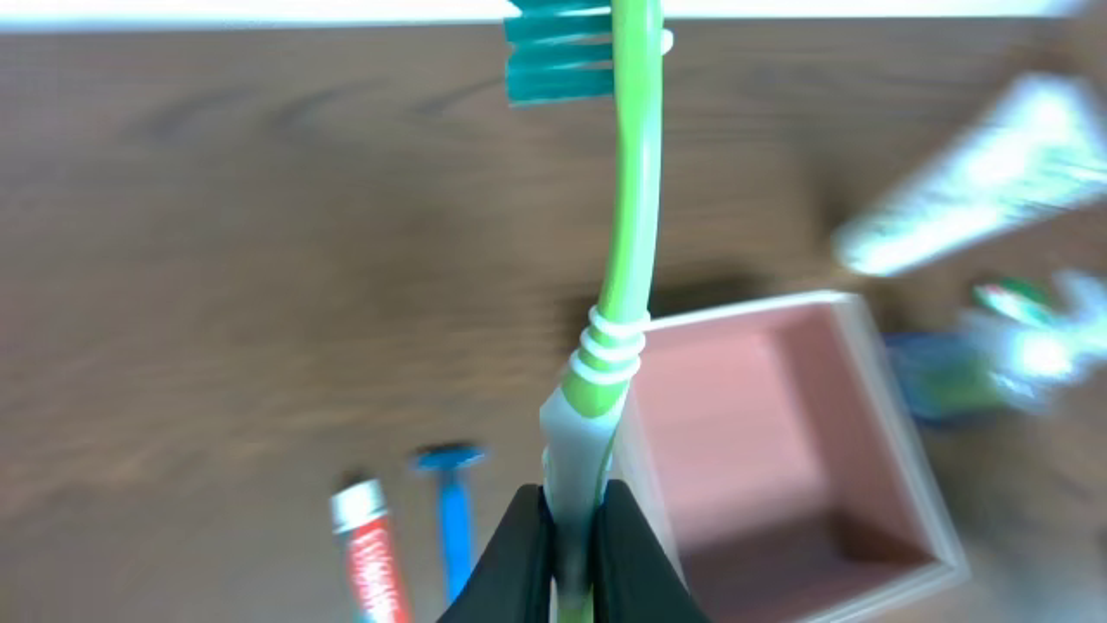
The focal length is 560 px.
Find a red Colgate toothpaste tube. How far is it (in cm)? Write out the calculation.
Pixel: (358, 509)
Edges: (347, 560), (392, 549)
Size in pixels = √((392 - 347)² + (560 - 549)²) = 46 px
Physical size ≈ 2.8 cm
Depth = focal length × physical size / size in pixels = 560 × 2.8 / 46 = 34.1 cm
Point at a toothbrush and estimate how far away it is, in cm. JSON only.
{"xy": [582, 59], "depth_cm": 6.6}
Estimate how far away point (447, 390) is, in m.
0.40
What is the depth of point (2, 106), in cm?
38.2
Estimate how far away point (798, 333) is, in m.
0.44
